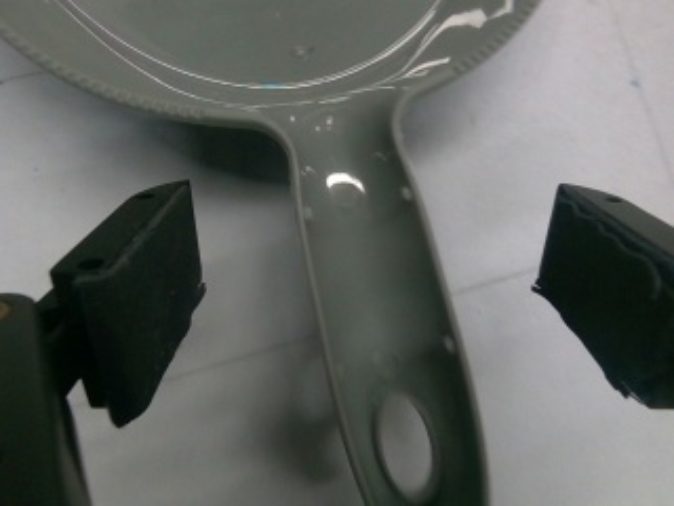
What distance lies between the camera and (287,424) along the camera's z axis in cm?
12.3

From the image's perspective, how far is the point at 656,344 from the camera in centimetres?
7.3

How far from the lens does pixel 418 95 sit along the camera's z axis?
0.402ft

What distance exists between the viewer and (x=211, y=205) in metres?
0.13

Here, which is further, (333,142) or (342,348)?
(333,142)

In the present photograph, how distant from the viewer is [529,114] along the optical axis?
14.5cm

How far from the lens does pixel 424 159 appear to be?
0.452 feet

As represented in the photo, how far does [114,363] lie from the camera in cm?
7.2

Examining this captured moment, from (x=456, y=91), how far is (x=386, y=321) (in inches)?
3.44

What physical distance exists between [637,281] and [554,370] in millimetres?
67

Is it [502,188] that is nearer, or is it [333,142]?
[333,142]

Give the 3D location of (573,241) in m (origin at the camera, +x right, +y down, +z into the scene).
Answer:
(0.048, -0.002, 0.091)

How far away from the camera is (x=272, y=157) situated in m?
0.13

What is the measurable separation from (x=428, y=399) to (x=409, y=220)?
0.119ft

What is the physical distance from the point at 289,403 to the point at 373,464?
46 mm

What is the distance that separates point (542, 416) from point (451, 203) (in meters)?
0.07

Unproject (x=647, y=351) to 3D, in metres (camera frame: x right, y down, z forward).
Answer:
(0.051, 0.016, 0.074)

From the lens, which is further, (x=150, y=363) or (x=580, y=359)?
(x=580, y=359)

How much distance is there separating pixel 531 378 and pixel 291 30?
12.3 centimetres

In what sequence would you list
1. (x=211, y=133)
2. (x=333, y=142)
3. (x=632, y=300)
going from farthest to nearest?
1. (x=211, y=133)
2. (x=333, y=142)
3. (x=632, y=300)

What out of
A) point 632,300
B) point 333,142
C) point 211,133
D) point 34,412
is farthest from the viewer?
point 211,133

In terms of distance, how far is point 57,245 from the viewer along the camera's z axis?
0.399 feet

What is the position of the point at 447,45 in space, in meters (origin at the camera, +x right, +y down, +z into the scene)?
(0.034, -0.063, 0.138)
